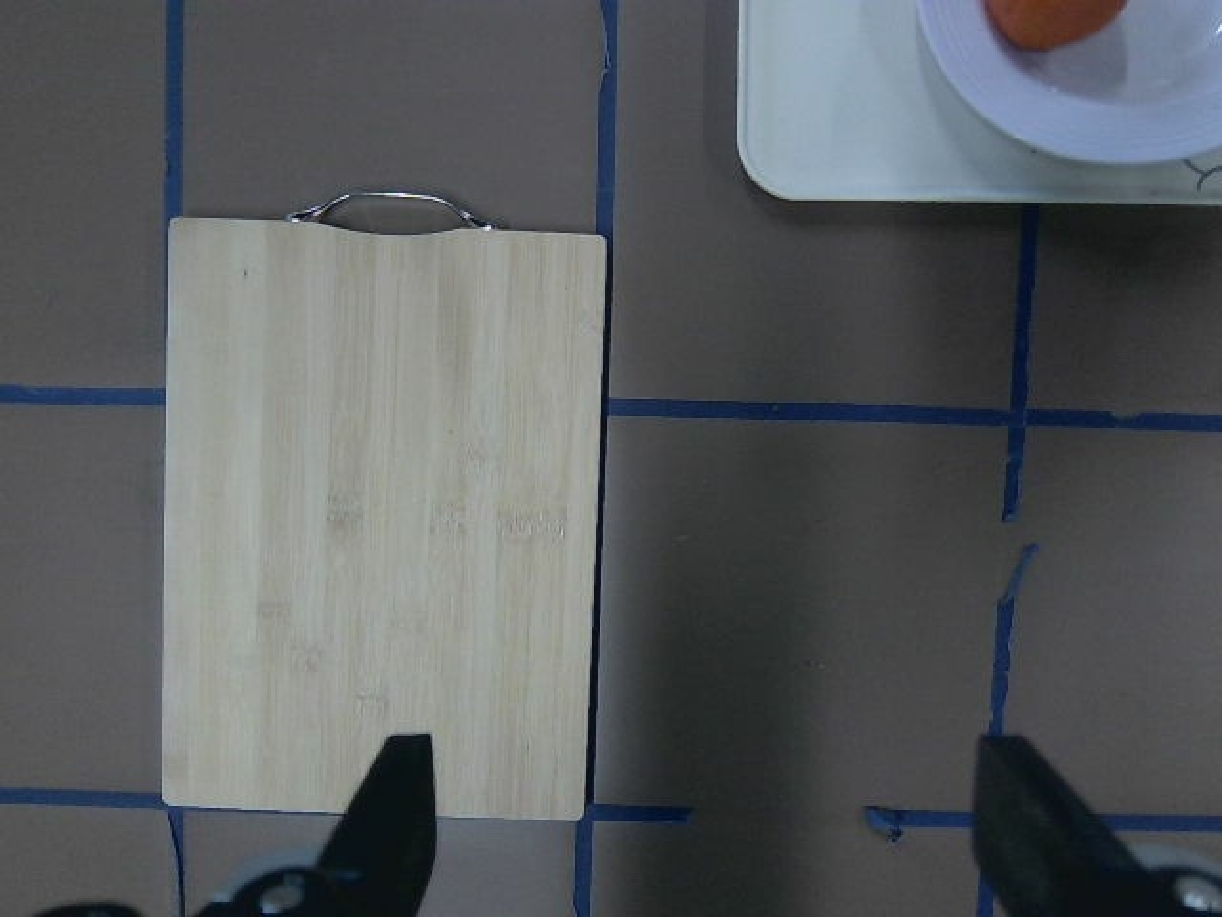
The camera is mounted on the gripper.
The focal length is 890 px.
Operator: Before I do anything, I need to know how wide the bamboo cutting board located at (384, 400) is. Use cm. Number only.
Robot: 24.1
